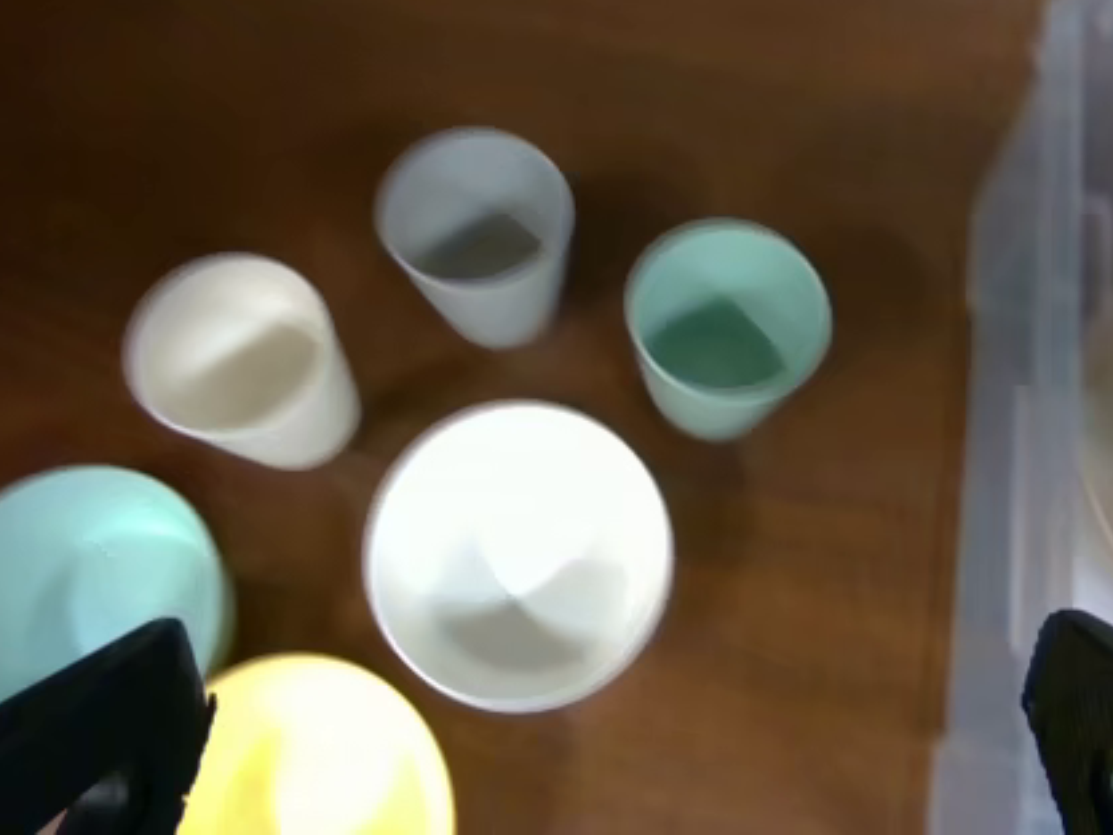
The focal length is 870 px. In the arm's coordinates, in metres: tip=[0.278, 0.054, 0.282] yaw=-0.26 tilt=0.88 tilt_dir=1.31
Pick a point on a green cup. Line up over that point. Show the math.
Green cup: pixel (726, 309)
Going straight down, the gripper lands at: (618, 726)
Offset right in the picture ≈ 0.048 m
Offset up in the picture ≈ 0.180 m
Picture right, in the arm's axes = (cos(yaw), sin(yaw)) = (cos(-0.26), sin(-0.26)) = (0.966, -0.257)
Picture up, in the arm's axes = (-sin(yaw), cos(yaw)) = (0.257, 0.966)
Move = offset right · picture right + offset up · picture up = 0.048 · (0.966, -0.257) + 0.180 · (0.257, 0.966) = (0.093, 0.162) m
Goal = tip + move = (0.278, 0.054) + (0.093, 0.162) = (0.371, 0.216) m
Distance to move = √(0.093² + 0.162²) = 0.187 m
Already lined up (within 0.02 m)? 0.187 ≥ 0.02, so no
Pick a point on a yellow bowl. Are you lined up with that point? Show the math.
Yellow bowl: pixel (322, 764)
Going straight down, the gripper lands at: (618, 726)
Offset right in the picture ≈ -0.120 m
Offset up in the picture ≈ -0.016 m
Picture right, in the arm's axes = (cos(yaw), sin(yaw)) = (cos(-0.26), sin(-0.26)) = (0.966, -0.257)
Picture up, in the arm's axes = (-sin(yaw), cos(yaw)) = (0.257, 0.966)
Move = offset right · picture right + offset up · picture up = -0.120 · (0.966, -0.257) + (-0.016) · (0.257, 0.966) = (-0.120, 0.015) m
Goal = tip + move = (0.278, 0.054) + (-0.120, 0.015) = (0.158, 0.069) m
Distance to move = √((-0.120)² + 0.015²) = 0.121 m
Lined up (within 0.02 m)? 0.121 ≥ 0.02, so no
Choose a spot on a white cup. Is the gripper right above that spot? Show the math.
White cup: pixel (234, 354)
Going straight down, the gripper lands at: (618, 726)
Offset right in the picture ≈ -0.172 m
Offset up in the picture ≈ 0.149 m
Picture right, in the arm's axes = (cos(yaw), sin(yaw)) = (cos(-0.26), sin(-0.26)) = (0.966, -0.257)
Picture up, in the arm's axes = (-sin(yaw), cos(yaw)) = (0.257, 0.966)
Move = offset right · picture right + offset up · picture up = -0.172 · (0.966, -0.257) + 0.149 · (0.257, 0.966) = (-0.128, 0.188) m
Goal = tip + move = (0.278, 0.054) + (-0.128, 0.188) = (0.150, 0.242) m
Distance to move = √((-0.128)² + 0.188²) = 0.227 m
Lined up (within 0.02 m)? 0.227 ≥ 0.02, so no
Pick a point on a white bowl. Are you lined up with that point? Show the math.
White bowl: pixel (520, 525)
Going straight down, the gripper lands at: (618, 726)
Offset right in the picture ≈ -0.045 m
Offset up in the picture ≈ 0.082 m
Picture right, in the arm's axes = (cos(yaw), sin(yaw)) = (cos(-0.26), sin(-0.26)) = (0.966, -0.257)
Picture up, in the arm's axes = (-sin(yaw), cos(yaw)) = (0.257, 0.966)
Move = offset right · picture right + offset up · picture up = -0.045 · (0.966, -0.257) + 0.082 · (0.257, 0.966) = (-0.022, 0.091) m
Goal = tip + move = (0.278, 0.054) + (-0.022, 0.091) = (0.256, 0.145) m
Distance to move = √((-0.022)² + 0.091²) = 0.094 m
Lined up (within 0.02 m)? 0.094 ≥ 0.02, so no
